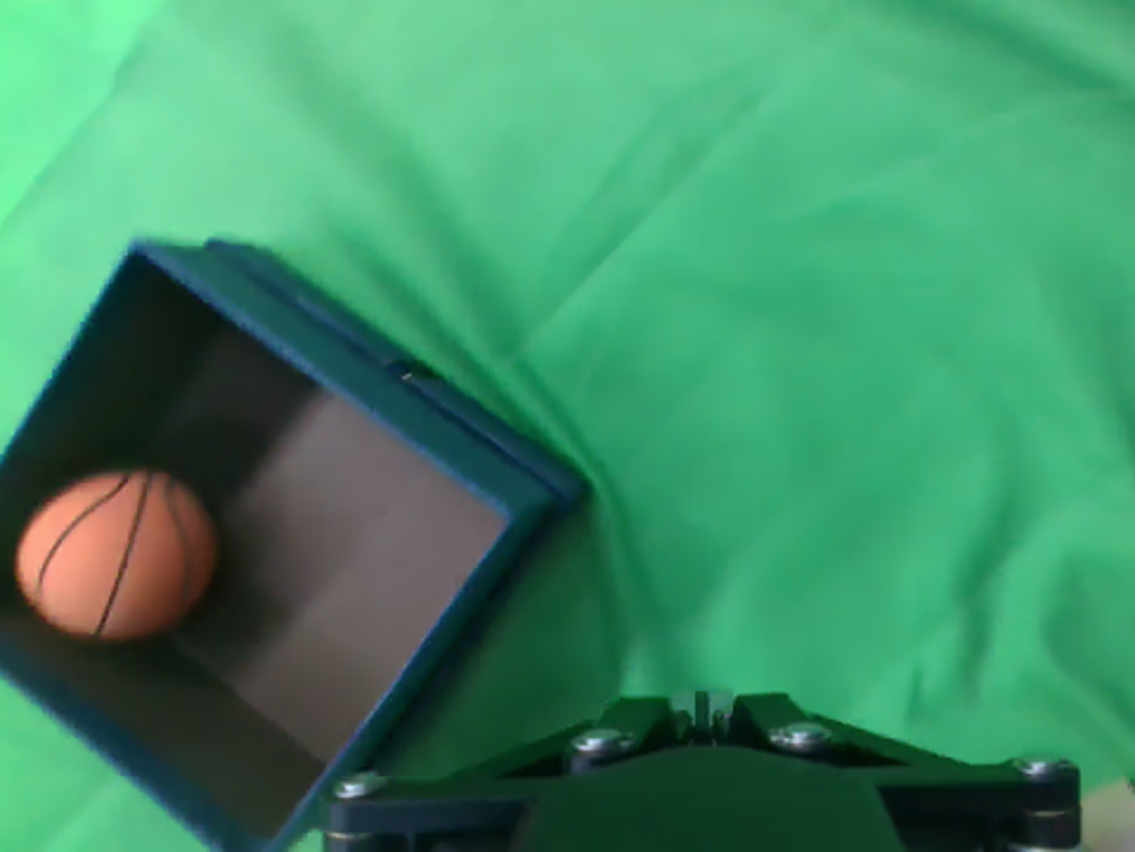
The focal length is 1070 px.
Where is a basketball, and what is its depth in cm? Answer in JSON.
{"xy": [114, 552], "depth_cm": 37.0}
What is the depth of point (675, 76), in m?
0.399
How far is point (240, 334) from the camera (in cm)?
41.5
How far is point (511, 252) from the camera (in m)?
0.409
